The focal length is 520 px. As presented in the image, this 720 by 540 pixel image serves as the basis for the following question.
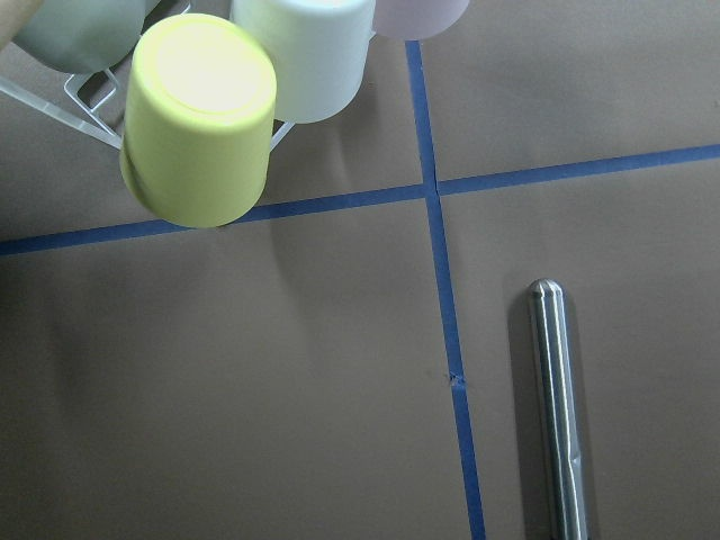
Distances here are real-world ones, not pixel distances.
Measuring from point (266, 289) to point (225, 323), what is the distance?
0.119 feet

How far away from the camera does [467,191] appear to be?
14.19 inches

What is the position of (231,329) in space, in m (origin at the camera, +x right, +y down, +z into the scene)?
(-0.089, 0.039, 0.360)

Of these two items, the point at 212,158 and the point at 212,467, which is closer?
the point at 212,158

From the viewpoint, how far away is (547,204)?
0.36 m

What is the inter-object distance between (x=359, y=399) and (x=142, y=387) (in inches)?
5.89

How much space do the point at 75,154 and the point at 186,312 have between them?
0.435ft

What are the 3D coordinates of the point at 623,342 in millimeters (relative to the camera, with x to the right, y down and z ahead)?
(182, 48, 361)

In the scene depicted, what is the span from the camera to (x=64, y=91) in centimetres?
35.9

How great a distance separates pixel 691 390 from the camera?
0.36 meters

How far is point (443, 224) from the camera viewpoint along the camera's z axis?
36.0 cm

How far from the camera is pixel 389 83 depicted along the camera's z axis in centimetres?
36.0

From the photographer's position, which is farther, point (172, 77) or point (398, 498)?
point (398, 498)

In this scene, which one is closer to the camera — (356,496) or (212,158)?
(212,158)

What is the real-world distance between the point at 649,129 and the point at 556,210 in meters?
0.09

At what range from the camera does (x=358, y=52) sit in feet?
0.81

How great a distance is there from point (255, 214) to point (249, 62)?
0.15 meters

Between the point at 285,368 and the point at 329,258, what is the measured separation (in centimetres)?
8.2

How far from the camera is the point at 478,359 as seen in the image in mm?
361

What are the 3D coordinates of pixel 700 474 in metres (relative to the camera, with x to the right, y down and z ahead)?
(0.236, 0.140, 0.361)

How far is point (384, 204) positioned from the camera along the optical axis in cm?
36.0
